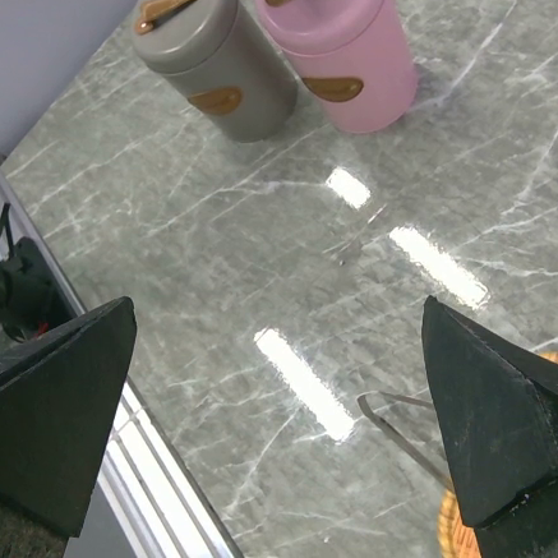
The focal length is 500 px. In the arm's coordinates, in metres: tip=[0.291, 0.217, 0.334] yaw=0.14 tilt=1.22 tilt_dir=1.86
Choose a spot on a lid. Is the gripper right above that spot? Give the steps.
Lid: at (197, 8)
Spot straight below the gripper: (437, 378)
Gap right in the picture ≈ -0.151 m
Gap up in the picture ≈ 0.303 m
Picture right, in the arm's axes = (cos(yaw), sin(yaw)) = (cos(0.14), sin(0.14)) = (0.990, 0.140)
Picture up, in the arm's axes = (-sin(yaw), cos(yaw)) = (-0.140, 0.990)
Move = gap right · picture right + gap up · picture up = -0.151 · (0.990, 0.140) + 0.303 · (-0.140, 0.990) = (-0.192, 0.279) m
Goal = tip + move = (0.291, 0.217) + (-0.192, 0.279) = (0.099, 0.496) m
Distance to move = √((-0.192)² + 0.279²) = 0.339 m
Lined up (within 0.02 m)? 0.339 ≥ 0.02, so no
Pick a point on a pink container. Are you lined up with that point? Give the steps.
Pink container: at (336, 27)
Spot straight below the gripper: (437, 378)
Gap right in the picture ≈ -0.030 m
Gap up in the picture ≈ 0.247 m
Picture right, in the arm's axes = (cos(yaw), sin(yaw)) = (cos(0.14), sin(0.14)) = (0.990, 0.140)
Picture up, in the arm's axes = (-sin(yaw), cos(yaw)) = (-0.140, 0.990)
Move = gap right · picture right + gap up · picture up = -0.030 · (0.990, 0.140) + 0.247 · (-0.140, 0.990) = (-0.064, 0.240) m
Goal = tip + move = (0.291, 0.217) + (-0.064, 0.240) = (0.227, 0.457) m
Distance to move = √((-0.064)² + 0.240²) = 0.248 m
Lined up (within 0.02 m)? 0.248 ≥ 0.02, so no
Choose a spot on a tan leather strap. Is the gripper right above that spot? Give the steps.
Tan leather strap: at (162, 5)
Spot straight below the gripper: (437, 378)
Gap right in the picture ≈ -0.181 m
Gap up in the picture ≈ 0.309 m
Picture right, in the arm's axes = (cos(yaw), sin(yaw)) = (cos(0.14), sin(0.14)) = (0.990, 0.140)
Picture up, in the arm's axes = (-sin(yaw), cos(yaw)) = (-0.140, 0.990)
Move = gap right · picture right + gap up · picture up = -0.181 · (0.990, 0.140) + 0.309 · (-0.140, 0.990) = (-0.222, 0.281) m
Goal = tip + move = (0.291, 0.217) + (-0.222, 0.281) = (0.069, 0.498) m
Distance to move = √((-0.222)² + 0.281²) = 0.358 m
Lined up (within 0.02 m)? 0.358 ≥ 0.02, so no
